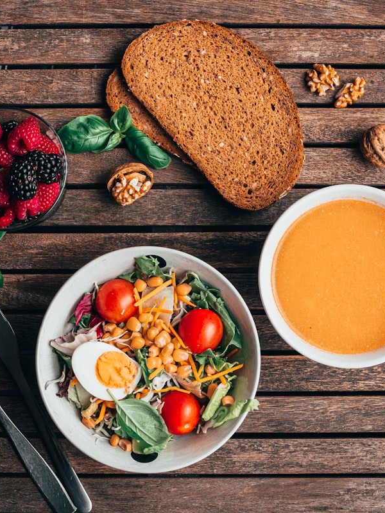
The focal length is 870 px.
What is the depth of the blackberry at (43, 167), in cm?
69.2
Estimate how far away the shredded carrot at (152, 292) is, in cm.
71.8
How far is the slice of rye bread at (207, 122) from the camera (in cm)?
75.8
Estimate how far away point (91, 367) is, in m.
0.704
